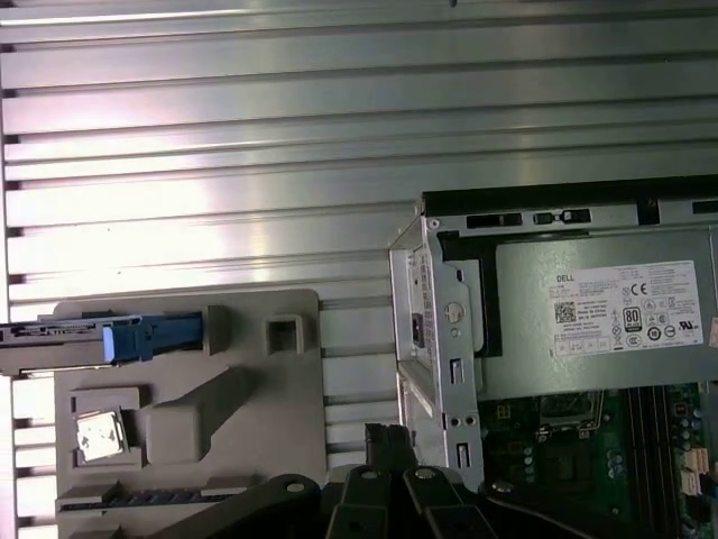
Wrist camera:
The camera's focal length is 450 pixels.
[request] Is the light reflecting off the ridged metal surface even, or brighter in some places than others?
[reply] It is uneven, with bright glare towards the left side of the surface.
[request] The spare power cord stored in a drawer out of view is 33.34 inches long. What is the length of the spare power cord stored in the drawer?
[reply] The spare power cord is 33.34 inches long.
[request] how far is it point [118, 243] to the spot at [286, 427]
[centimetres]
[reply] 20.9 cm
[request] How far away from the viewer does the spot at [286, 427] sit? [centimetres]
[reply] 36.3 cm
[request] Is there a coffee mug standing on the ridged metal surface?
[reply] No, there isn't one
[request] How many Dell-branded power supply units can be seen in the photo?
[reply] Just one
